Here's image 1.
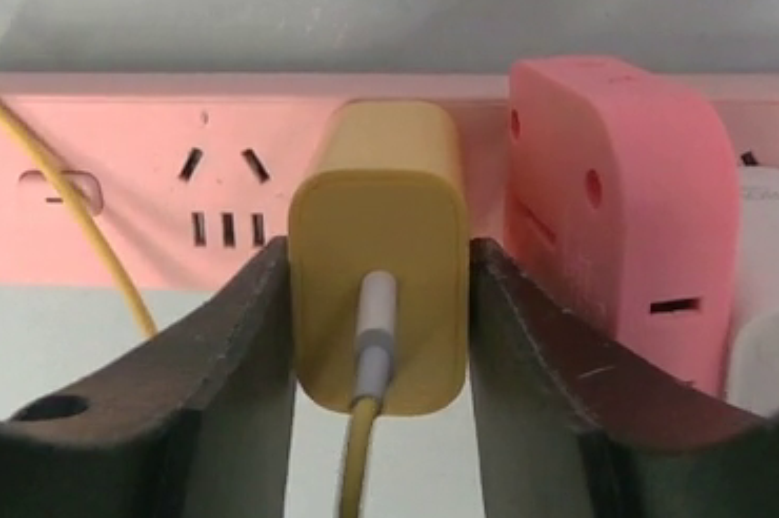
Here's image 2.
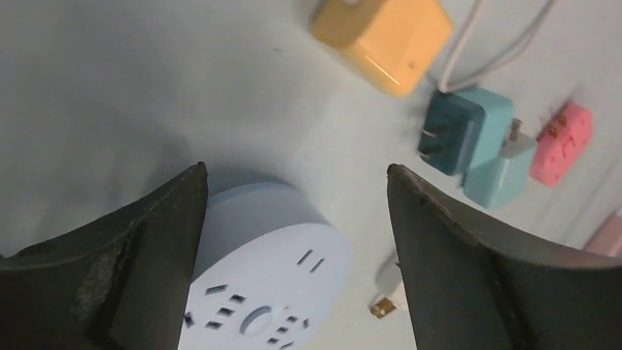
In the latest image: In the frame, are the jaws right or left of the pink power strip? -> left
